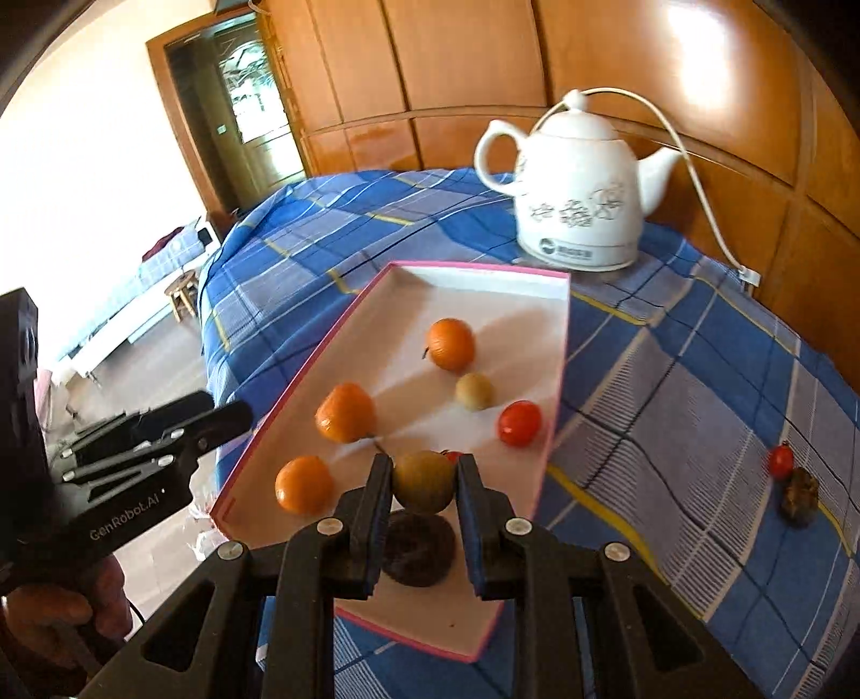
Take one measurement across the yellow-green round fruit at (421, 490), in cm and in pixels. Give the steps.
Physical size ≈ 2.3 cm
Edge pixels: (419, 513), (427, 450)
Size in pixels = sqrt((427 - 419)^2 + (513 - 450)^2) = 64 px
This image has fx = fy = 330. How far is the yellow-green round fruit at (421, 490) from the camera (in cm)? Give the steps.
Distance from the camera = focal length * physical size / size in pixels = 330 * 2.3 / 64 = 11.9 cm
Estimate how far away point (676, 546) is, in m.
0.136
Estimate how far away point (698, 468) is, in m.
0.162
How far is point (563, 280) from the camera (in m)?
0.272
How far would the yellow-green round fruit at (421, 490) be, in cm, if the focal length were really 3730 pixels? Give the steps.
Distance from the camera = focal length * physical size / size in pixels = 3730 * 2.3 / 64 = 134.0 cm
